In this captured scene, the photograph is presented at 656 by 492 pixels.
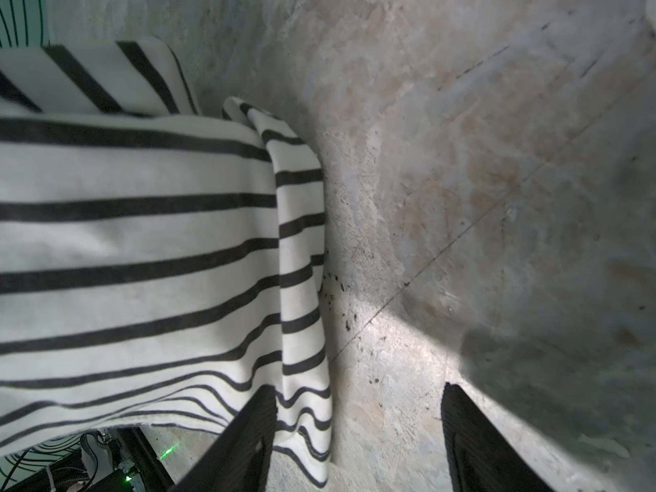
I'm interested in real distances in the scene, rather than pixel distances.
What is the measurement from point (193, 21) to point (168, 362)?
0.592 feet

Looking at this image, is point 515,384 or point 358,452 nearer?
point 515,384

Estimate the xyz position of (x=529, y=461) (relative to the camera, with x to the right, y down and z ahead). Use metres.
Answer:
(0.069, 0.069, 0.089)

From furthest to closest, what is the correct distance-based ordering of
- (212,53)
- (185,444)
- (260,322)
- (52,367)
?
1. (185,444)
2. (212,53)
3. (260,322)
4. (52,367)

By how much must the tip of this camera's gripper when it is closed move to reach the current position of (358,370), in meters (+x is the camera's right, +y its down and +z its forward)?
(0.006, 0.004, 0.033)

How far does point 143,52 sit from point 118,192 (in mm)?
49

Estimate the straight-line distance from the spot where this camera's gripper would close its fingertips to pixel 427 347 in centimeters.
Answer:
3.5

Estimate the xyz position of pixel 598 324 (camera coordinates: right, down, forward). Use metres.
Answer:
(0.078, 0.021, 0.073)

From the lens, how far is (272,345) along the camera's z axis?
0.125 m

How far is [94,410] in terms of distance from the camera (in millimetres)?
106

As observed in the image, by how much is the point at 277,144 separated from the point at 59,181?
6.2 cm

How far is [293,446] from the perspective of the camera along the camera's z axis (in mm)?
153

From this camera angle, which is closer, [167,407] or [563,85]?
[563,85]

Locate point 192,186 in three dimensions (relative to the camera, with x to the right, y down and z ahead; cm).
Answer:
(-4.2, -1.8, 9.0)

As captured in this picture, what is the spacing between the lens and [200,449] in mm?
242

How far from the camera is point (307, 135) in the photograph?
12.9 centimetres

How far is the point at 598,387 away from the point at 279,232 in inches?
4.49

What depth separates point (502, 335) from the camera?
0.089 meters

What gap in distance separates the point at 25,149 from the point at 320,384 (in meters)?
0.119

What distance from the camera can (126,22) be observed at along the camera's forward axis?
0.228m

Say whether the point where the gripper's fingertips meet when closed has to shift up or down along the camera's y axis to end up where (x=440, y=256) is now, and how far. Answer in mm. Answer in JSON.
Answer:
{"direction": "up", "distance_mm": 46}

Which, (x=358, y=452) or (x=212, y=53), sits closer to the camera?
(x=358, y=452)

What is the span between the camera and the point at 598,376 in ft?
0.245

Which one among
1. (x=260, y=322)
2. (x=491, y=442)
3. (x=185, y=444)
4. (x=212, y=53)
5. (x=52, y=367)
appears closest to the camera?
(x=491, y=442)

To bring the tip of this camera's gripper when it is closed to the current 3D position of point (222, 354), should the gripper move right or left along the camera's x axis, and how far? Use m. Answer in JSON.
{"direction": "left", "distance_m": 0.048}

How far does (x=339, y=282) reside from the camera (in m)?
0.129

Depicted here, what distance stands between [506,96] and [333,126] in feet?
0.214
